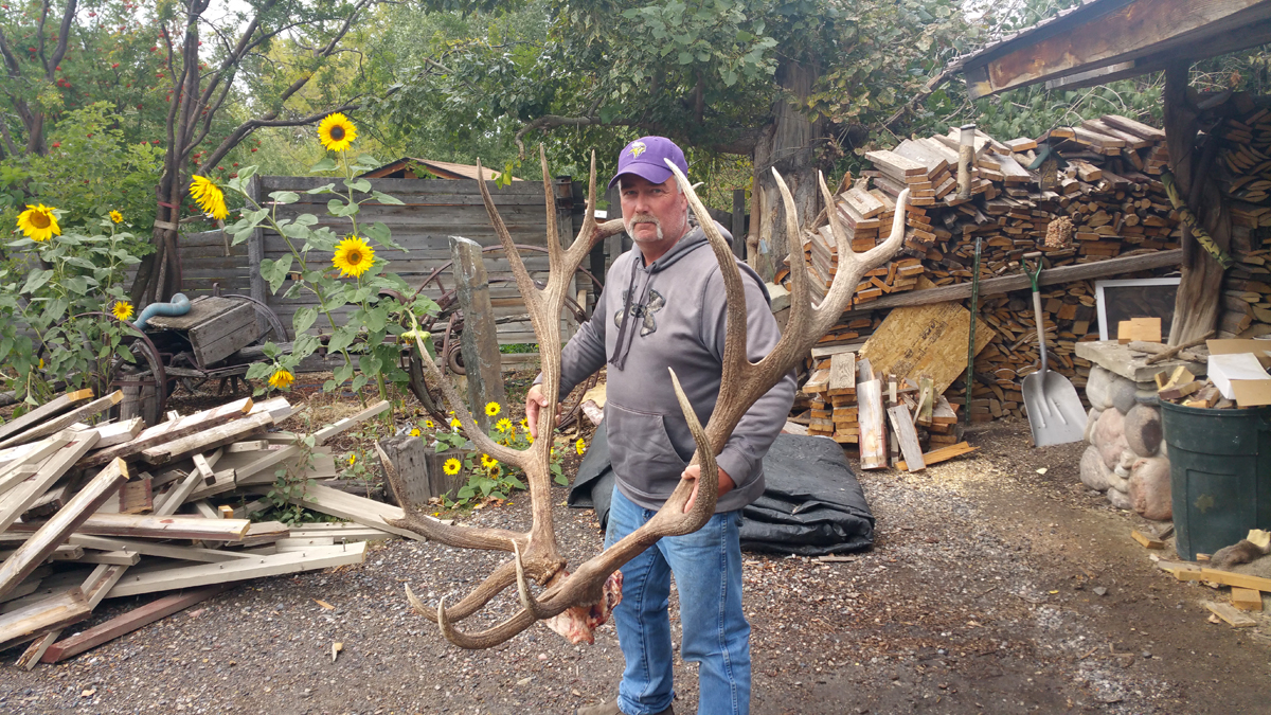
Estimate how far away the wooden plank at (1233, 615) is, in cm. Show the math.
Edges: (1207, 601), (1249, 626)
Physical span: about 21.3 cm
Span in pixels = sqrt((1249 - 1207)^2 + (626 - 601)^2) = 49 px
Focal length: about 780 px
Distance = focal length * physical span / span in pixels = 780 * 21.3 / 49 = 339.1 cm
